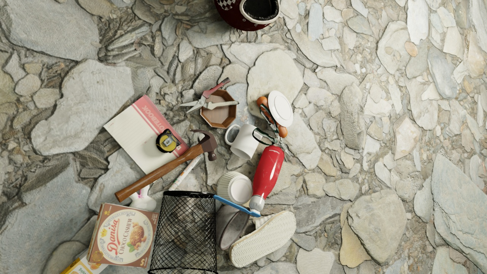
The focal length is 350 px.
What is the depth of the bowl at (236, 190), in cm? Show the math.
Opposite edges: (216, 187), (252, 187)
Real span across the line of sight: about 11.1 cm
Apparent span = 252 - 216 = 36 px
Distance = focal length * real span / apparent span = 350 * 11.1 / 36 = 107.9 cm
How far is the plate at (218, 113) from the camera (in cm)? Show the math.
Opposite edges: (207, 123), (233, 98)
Real span across the line of sight: about 11.4 cm
Apparent span = sqrt((233 - 207)^2 + (123 - 98)^2) = 36 px
Distance = focal length * real span / apparent span = 350 * 11.4 / 36 = 110.8 cm
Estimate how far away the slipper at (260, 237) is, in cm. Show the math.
Opposite edges: (229, 254), (295, 219)
Real span across the line of sight: about 24.1 cm
Apparent span = sqrt((295 - 229)^2 + (254 - 219)^2) = 75 px
Distance = focal length * real span / apparent span = 350 * 24.1 / 75 = 112.5 cm
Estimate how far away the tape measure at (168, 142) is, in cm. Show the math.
Opposite edges: (159, 134), (173, 151)
Real span across the line of sight: about 6.2 cm
Apparent span = sqrt((173 - 159)^2 + (151 - 134)^2) = 22 px
Distance = focal length * real span / apparent span = 350 * 6.2 / 22 = 98.6 cm
